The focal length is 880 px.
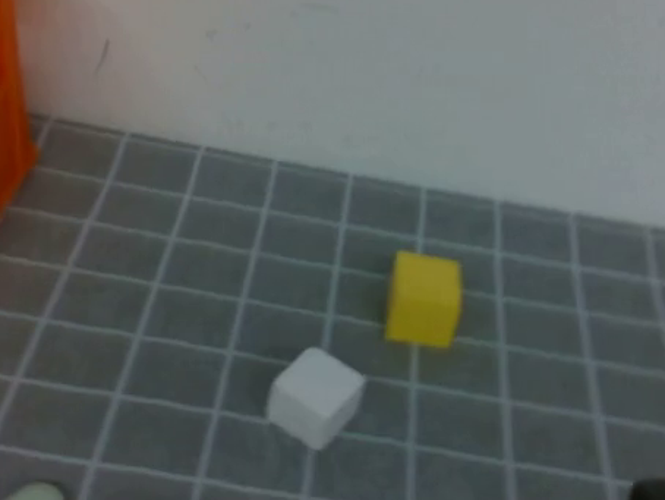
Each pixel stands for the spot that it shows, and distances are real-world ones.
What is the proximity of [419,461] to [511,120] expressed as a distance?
0.23 metres

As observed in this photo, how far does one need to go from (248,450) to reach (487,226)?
23.1 centimetres

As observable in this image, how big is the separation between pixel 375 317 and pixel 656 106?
213 mm

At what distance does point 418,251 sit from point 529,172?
0.10m

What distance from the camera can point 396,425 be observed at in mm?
430

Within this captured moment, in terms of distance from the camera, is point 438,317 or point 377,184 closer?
point 438,317

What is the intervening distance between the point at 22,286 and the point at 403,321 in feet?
0.66

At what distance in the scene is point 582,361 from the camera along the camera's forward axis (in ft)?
1.58

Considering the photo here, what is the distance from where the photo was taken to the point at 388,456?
41.6 centimetres

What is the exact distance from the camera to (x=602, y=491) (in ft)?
1.38

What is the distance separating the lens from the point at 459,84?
53.6 cm

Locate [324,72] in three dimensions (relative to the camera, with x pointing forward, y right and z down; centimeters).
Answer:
(54.1, -0.5, -10.7)

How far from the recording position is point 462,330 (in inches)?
19.12

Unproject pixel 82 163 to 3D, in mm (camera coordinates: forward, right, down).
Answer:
(541, -152, -52)

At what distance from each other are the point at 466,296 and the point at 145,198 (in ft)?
0.65

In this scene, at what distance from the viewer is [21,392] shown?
412 mm

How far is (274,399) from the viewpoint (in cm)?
41.0

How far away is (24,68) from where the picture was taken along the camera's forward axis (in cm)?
56.1

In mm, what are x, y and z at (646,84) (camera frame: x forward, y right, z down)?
(524, 183, -96)

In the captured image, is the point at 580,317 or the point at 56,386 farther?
the point at 580,317

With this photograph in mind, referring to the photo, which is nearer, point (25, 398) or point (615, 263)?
point (25, 398)
